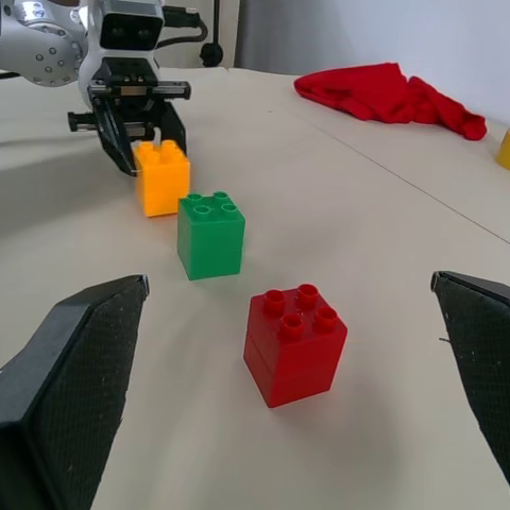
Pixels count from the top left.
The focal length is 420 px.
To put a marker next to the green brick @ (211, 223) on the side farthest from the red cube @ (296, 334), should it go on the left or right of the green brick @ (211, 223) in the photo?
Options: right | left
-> left
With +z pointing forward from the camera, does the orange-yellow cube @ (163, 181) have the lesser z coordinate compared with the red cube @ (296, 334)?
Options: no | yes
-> no
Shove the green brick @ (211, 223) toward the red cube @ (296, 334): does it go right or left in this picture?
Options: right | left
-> right
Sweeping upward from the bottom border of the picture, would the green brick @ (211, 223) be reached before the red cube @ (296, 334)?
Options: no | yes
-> no
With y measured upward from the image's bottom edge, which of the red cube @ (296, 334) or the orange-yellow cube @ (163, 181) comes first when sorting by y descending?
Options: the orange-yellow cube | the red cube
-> the orange-yellow cube
